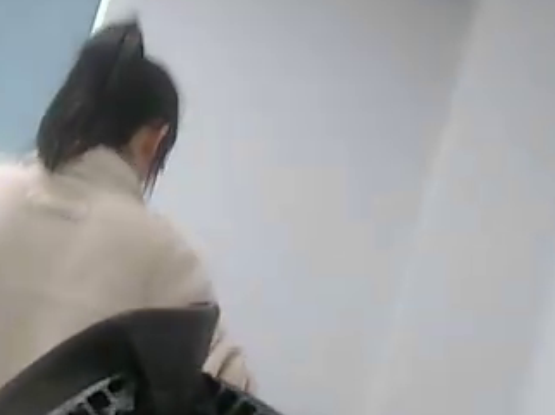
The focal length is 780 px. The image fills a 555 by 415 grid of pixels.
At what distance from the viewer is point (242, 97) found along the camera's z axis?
2.14 meters

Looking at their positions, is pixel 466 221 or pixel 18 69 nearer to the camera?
pixel 466 221

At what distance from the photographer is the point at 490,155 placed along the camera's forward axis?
1.89 meters

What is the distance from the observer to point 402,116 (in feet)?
6.91

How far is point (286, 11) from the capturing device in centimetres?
219.2

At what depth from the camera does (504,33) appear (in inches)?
77.03

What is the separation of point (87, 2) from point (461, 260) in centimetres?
130.0

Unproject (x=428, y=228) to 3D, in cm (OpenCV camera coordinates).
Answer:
(35.6, 5.0, 189.1)

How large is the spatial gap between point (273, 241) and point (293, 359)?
308 millimetres

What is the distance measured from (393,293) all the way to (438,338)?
21.9 centimetres

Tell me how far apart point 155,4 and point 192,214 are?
62.0cm

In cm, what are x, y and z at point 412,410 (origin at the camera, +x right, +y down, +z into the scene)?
(30.2, 45.7, 176.8)

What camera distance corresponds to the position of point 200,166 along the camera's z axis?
6.909 feet

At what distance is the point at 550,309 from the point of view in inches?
67.65

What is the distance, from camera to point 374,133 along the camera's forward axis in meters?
2.10

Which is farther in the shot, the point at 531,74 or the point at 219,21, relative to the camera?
the point at 219,21

